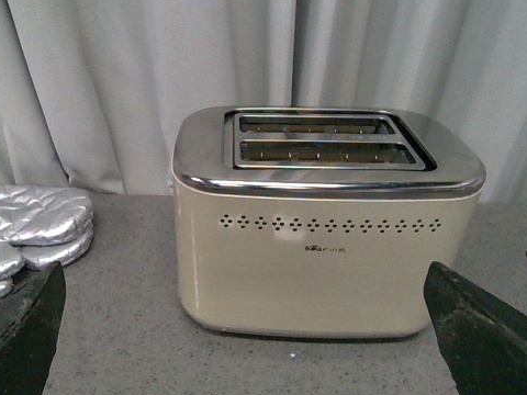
<question>Along the approach direction, how far must the gripper still advance to reach the beige toaster at <315, 214>? Report lengths in metres. No need to be exact.</question>
<answer>The remaining forward travel before the fingers are even with the beige toaster at <315, 214> is 0.19 m.</answer>
<question>does the gripper need to shift right to line up with the beige toaster at <315, 214>
Answer yes or no.</question>
<answer>Yes.</answer>
